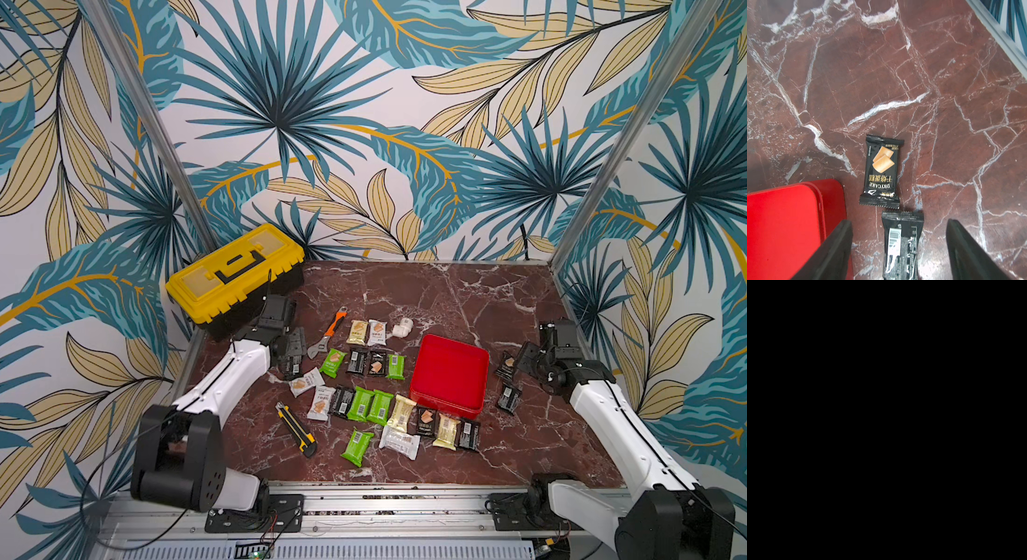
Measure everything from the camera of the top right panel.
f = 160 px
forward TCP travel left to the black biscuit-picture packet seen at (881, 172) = 4 inches
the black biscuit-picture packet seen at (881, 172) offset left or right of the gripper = left 1 inch
